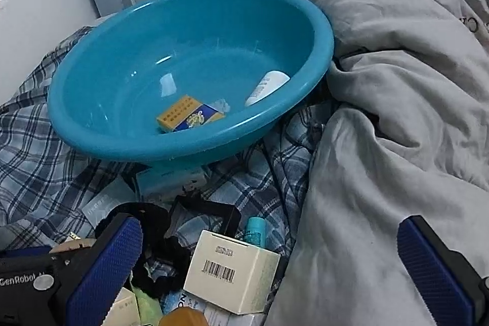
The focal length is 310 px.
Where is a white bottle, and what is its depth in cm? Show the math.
Location: (269, 80)
Edge pixels: (247, 98), (283, 72)
Span in the image = √((283 - 247)² + (98 - 72)²) = 44 px
Real span ≈ 5.2 cm
Depth = focal length × real span / span in the image = 310 × 5.2 / 44 = 36.6 cm
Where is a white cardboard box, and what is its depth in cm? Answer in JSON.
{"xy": [230, 272], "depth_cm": 19.7}
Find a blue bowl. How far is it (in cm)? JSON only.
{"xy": [207, 44], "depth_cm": 48.7}
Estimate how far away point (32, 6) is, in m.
0.579
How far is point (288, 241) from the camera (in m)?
0.258
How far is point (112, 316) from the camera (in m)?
0.188
